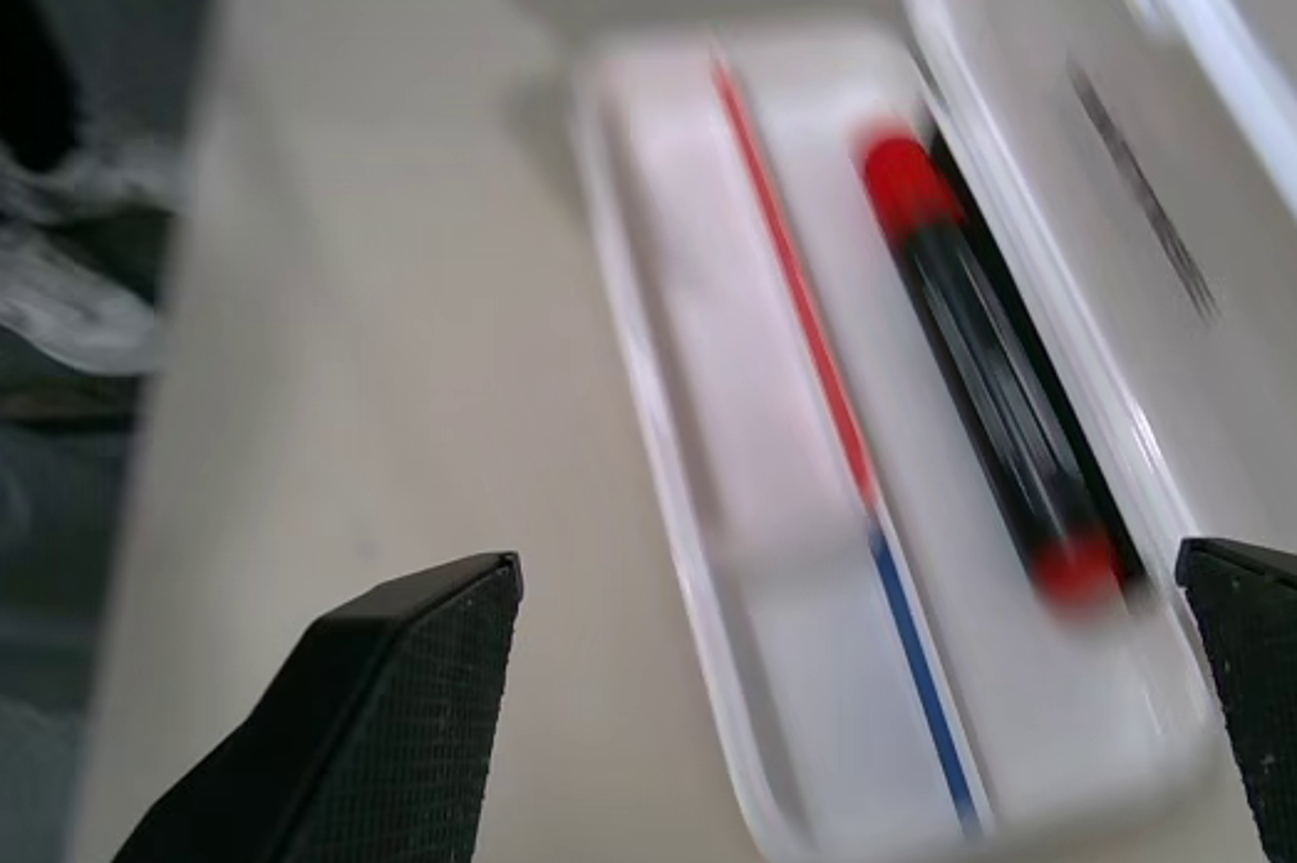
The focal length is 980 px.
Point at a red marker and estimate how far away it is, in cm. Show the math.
Pixel: (1018, 435)
Edge pixels: (949, 382), (1022, 351)
Size in pixels = √((1022 - 949)² + (382 - 351)²) = 79 px
True size ≈ 1.7 cm
Distance = focal length · true size / size in pixels = 980 · 1.7 / 79 = 21.1 cm
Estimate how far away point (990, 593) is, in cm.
20.2
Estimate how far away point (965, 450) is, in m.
0.219
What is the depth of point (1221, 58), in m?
0.132
